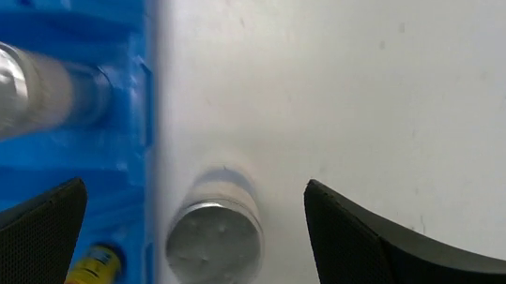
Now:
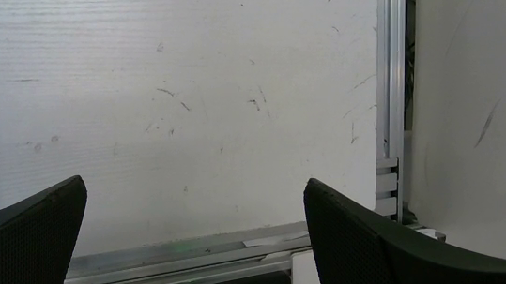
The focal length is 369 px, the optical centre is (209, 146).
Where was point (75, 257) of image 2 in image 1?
out of view
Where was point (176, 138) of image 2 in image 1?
hidden
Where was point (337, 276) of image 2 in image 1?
on the gripper
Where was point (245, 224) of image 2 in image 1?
out of view
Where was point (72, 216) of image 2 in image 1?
on the gripper
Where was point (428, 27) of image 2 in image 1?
out of view
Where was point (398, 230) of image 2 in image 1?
on the gripper
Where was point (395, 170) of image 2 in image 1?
out of view
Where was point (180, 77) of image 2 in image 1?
hidden
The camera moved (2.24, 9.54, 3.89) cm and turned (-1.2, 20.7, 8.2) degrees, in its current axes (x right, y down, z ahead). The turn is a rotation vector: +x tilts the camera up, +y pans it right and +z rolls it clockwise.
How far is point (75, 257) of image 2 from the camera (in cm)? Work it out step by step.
Same point in image 1: out of view, so can't triangulate
Depth ≈ 32.4 cm
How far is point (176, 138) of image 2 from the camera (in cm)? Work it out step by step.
Same point in image 1: hidden, so can't triangulate
Depth ≈ 33.8 cm
